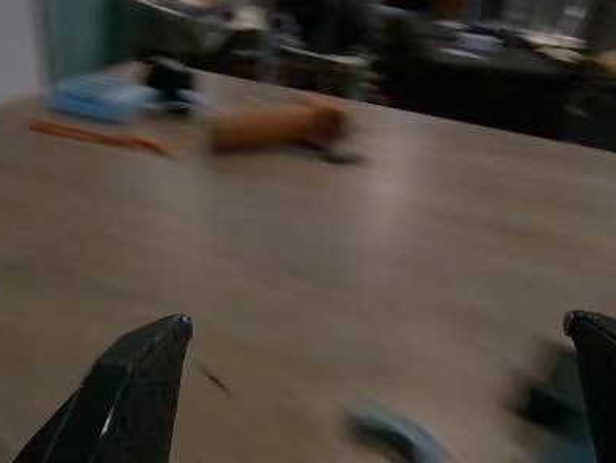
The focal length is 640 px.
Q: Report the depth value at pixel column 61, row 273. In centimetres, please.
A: approx. 34.8cm
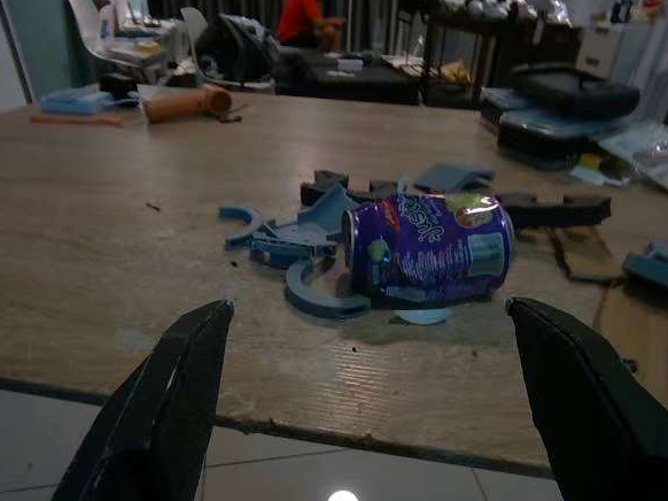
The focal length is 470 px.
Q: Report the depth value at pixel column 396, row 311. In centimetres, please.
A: approx. 28.3cm
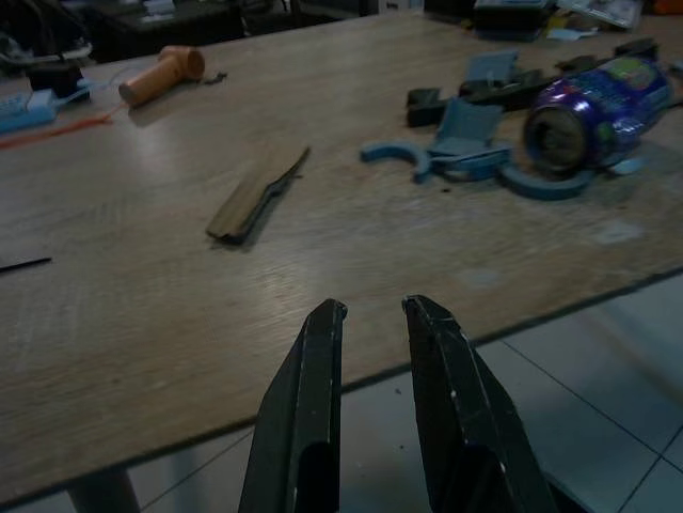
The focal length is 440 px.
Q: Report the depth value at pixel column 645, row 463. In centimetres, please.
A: approx. 86.9cm
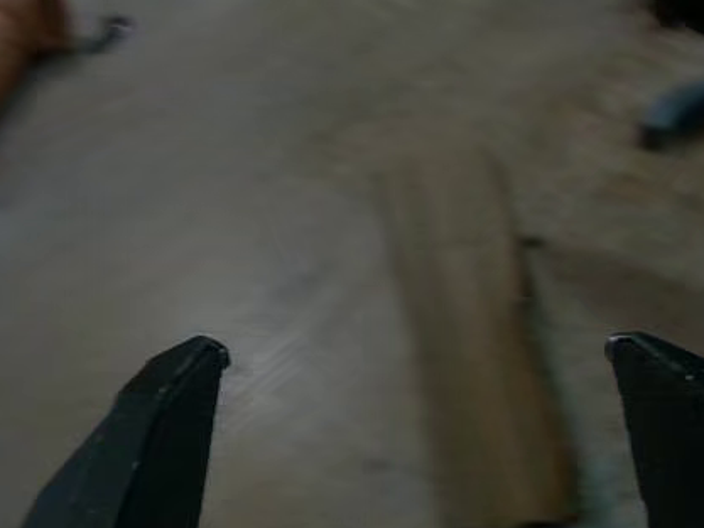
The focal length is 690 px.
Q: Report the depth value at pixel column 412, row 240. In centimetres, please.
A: approx. 22.7cm
